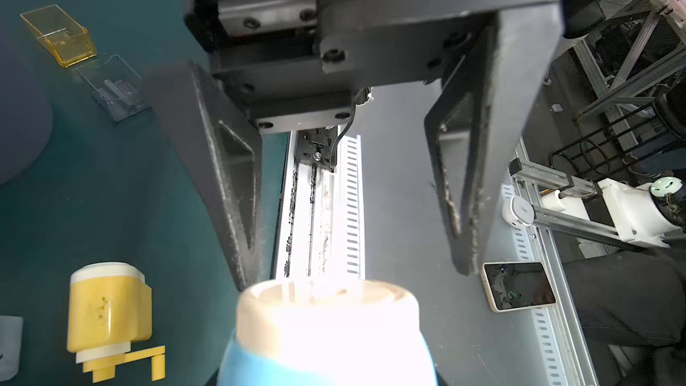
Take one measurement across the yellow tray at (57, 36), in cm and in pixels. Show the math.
True size ≈ 5.3 cm
Edge pixels: (44, 48), (74, 20)
Size in the image = √((74 - 44)² + (48 - 20)²) = 41 px
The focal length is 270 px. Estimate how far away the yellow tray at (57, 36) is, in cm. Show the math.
Depth = focal length · true size / size in the image = 270 · 5.3 / 41 = 34.9 cm
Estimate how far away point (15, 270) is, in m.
0.27
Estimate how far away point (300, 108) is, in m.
0.12
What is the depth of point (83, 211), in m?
0.30
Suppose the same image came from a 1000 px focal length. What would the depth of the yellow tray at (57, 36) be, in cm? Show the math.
Depth = focal length · true size / size in the image = 1000 · 5.3 / 41 = 129.3 cm
